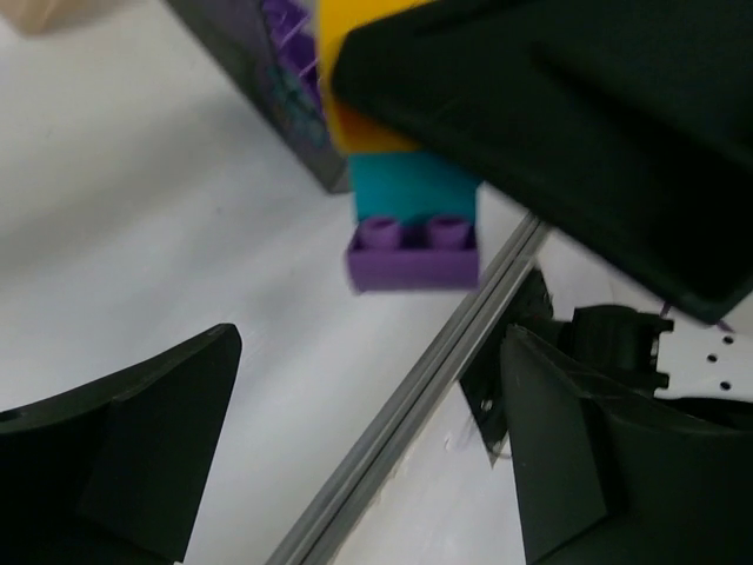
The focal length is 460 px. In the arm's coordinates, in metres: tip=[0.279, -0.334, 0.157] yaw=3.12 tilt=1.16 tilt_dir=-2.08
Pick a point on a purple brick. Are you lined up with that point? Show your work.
Purple brick: at (432, 256)
Going straight down, the gripper lands at: (173, 327)
Gap right in the picture: about -0.019 m (as if seen from straight overhead; perspective puts the point's pixel right of the landing spot)
Gap up in the picture: about 0.022 m
Picture right, in the arm's axes = (cos(yaw), sin(yaw)) = (cos(3.12), sin(3.12)) = (-1.000, 0.022)
Picture up, in the arm's axes = (-sin(yaw), cos(yaw)) = (-0.022, -1.000)
Move = gap right * picture right + gap up * picture up = -0.019 * (-1.000, 0.022) + 0.022 * (-0.022, -1.000) = (0.019, -0.022) m
New position = tip + move = (0.279, -0.334) + (0.019, -0.022) = (0.298, -0.356) m
Length of the move = sqrt(0.019^2 + (-0.022)^2) = 0.029 m
Lined up (within 0.02 m)? 0.029 >= 0.02, so no
